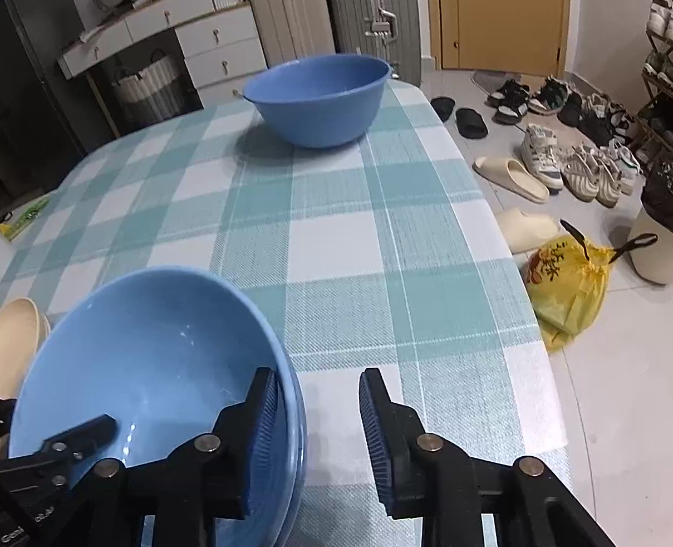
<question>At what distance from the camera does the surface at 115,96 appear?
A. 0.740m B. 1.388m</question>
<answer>B. 1.388m</answer>
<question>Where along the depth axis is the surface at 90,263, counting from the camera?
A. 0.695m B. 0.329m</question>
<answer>B. 0.329m</answer>
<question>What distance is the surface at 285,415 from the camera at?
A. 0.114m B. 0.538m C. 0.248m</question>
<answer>A. 0.114m</answer>
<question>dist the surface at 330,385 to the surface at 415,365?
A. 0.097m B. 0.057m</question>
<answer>B. 0.057m</answer>
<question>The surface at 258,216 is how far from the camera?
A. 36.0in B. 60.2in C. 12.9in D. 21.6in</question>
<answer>C. 12.9in</answer>
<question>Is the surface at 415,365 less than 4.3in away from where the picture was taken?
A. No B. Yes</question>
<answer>A. No</answer>
